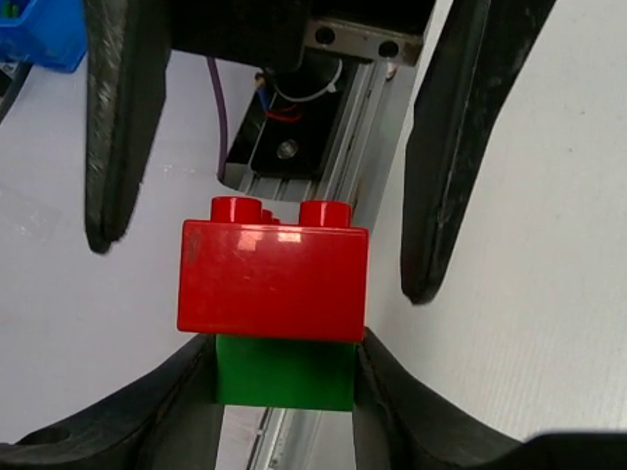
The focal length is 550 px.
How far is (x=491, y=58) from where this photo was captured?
11.8 cm

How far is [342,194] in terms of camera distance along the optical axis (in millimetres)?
468

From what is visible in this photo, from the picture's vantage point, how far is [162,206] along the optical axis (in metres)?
0.537

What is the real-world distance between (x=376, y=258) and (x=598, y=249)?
0.155m

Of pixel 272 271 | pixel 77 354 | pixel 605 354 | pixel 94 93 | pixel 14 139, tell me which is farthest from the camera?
pixel 14 139

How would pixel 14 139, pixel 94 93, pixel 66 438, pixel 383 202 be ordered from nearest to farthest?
1. pixel 66 438
2. pixel 94 93
3. pixel 383 202
4. pixel 14 139

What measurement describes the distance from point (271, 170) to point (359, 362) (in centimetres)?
39.1

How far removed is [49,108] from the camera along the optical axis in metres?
0.692

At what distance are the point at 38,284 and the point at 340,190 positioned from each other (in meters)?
0.326

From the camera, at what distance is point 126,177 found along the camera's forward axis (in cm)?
11.6

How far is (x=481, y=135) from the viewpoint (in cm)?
12.0

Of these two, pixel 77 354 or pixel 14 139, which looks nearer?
pixel 77 354

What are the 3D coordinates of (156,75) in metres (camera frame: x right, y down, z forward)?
(-0.037, -0.037, 0.132)

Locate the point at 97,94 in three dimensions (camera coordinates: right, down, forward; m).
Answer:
(-0.043, -0.028, 0.112)

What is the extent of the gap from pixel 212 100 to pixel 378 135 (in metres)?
0.195

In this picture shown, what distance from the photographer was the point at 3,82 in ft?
2.440

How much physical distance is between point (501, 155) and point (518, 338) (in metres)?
0.148

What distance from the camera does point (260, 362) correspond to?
4.50 inches

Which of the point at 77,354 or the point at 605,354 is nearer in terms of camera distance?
the point at 605,354

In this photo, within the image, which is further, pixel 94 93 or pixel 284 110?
pixel 284 110

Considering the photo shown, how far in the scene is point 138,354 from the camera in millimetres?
466

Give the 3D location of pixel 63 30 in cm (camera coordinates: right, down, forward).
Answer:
(-30.2, -24.7, 68.0)

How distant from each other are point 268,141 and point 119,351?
0.757ft
